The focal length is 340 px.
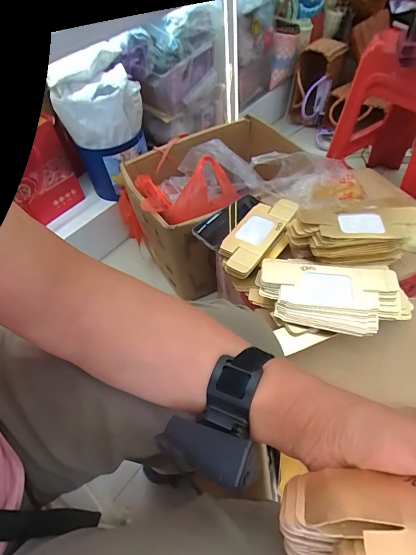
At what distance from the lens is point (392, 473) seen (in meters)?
0.206

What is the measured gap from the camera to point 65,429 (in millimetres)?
353

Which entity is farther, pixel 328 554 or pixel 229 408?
pixel 229 408

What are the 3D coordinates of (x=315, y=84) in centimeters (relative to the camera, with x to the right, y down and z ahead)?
(41.6, -74.5, 132.4)

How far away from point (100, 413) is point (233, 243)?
377 millimetres

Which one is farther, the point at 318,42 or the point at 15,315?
the point at 318,42

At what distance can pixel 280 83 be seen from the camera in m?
1.473

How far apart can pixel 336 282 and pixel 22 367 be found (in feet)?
1.431

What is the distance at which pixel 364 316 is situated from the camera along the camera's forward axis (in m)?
0.497

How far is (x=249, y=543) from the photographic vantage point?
253 mm

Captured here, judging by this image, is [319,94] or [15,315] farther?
[319,94]

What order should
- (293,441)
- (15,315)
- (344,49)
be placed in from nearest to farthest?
(293,441) < (15,315) < (344,49)

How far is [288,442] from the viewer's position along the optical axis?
24.5 cm

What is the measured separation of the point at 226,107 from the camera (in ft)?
4.160

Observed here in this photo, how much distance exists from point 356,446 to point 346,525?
0.046 metres

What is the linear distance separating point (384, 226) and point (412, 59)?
400mm

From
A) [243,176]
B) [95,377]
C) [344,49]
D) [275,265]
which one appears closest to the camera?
[95,377]

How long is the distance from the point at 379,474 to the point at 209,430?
0.113 meters

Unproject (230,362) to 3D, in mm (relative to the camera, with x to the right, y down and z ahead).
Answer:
(18, 67, 269)

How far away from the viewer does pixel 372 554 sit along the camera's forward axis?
16.3 centimetres

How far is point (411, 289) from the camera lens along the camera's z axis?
627mm

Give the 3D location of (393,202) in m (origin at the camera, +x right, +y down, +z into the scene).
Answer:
(0.343, -0.139, 0.633)

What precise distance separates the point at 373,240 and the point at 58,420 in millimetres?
520
